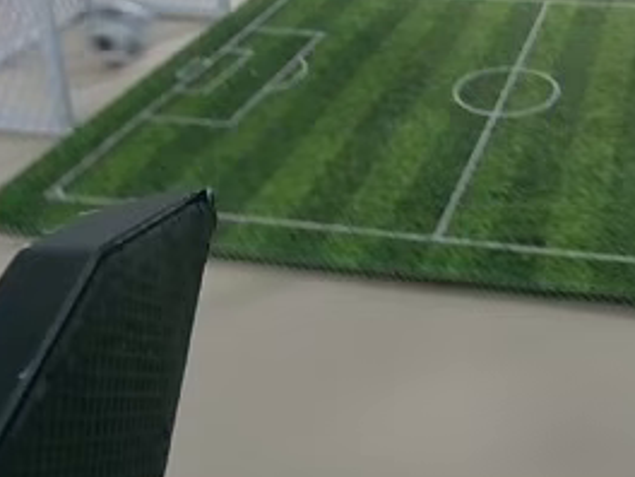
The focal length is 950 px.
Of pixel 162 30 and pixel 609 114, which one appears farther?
pixel 162 30

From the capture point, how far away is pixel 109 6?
392 mm

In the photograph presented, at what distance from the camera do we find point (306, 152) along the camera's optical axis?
10.52 inches

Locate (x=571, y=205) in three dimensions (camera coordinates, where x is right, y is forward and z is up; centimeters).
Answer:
(6.2, 22.9, 0.8)

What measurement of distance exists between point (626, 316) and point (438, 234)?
0.05m

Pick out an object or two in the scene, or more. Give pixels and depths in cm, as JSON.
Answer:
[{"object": "tiny soccer ball", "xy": [114, 34], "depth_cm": 36.7}]

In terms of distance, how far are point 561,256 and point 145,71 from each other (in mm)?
175

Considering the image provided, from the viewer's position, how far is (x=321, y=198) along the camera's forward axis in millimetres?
246

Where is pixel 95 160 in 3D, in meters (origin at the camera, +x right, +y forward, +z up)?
(-0.061, 0.276, 0.022)

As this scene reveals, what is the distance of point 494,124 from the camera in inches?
10.64

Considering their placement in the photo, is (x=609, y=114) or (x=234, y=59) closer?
(x=609, y=114)

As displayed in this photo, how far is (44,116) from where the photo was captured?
30.3 cm

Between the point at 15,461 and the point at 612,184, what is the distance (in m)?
0.20

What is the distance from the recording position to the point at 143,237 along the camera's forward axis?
3.44 inches

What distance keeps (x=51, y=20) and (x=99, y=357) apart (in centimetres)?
21.8

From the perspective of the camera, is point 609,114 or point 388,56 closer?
point 609,114

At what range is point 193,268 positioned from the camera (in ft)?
0.34

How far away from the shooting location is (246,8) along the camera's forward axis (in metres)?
0.38
